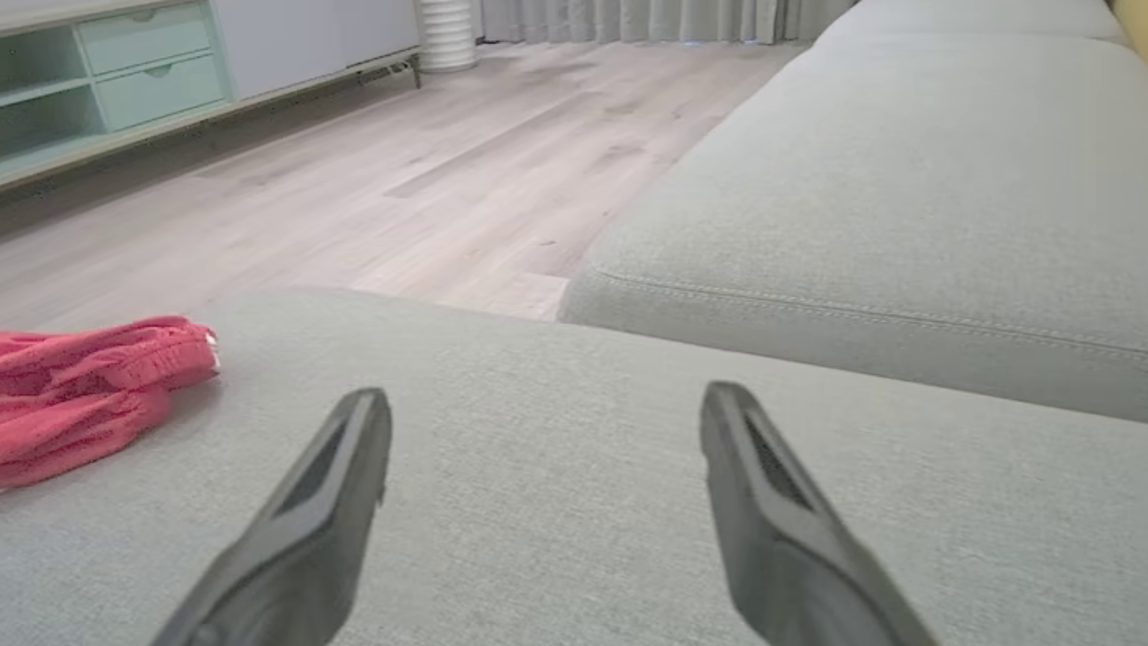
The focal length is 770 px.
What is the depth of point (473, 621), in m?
0.281
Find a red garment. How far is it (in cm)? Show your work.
Pixel: (14, 405)
Endpoints: (13, 331), (29, 484)
Span in pixels = √((29 − 13)² + (484 − 331)²) = 154 px
Real span ≈ 8.2 cm
Depth = focal length × real span ÷ span in pixels = 770 × 8.2 ÷ 154 = 41.0 cm
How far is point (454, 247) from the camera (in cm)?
163.9
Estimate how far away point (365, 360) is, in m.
0.479
